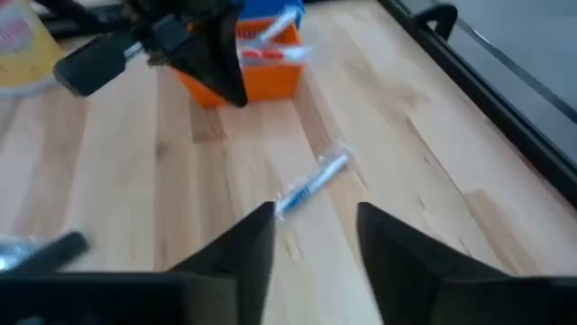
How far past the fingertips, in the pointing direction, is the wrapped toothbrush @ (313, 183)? 183 mm
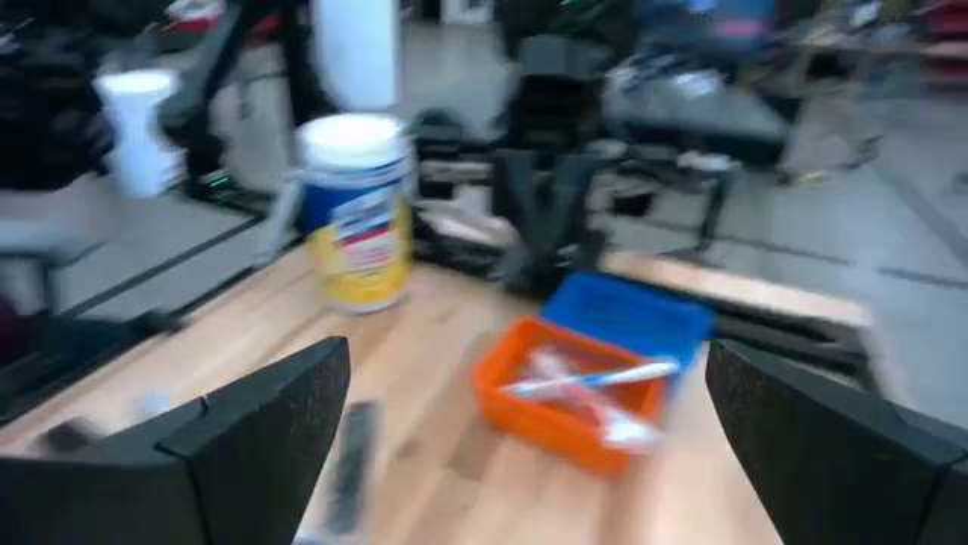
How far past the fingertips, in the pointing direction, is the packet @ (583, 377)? 286 mm
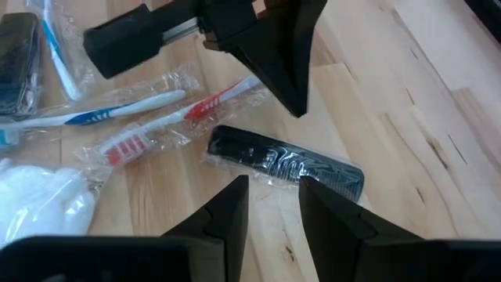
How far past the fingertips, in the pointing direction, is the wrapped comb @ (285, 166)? 88 mm
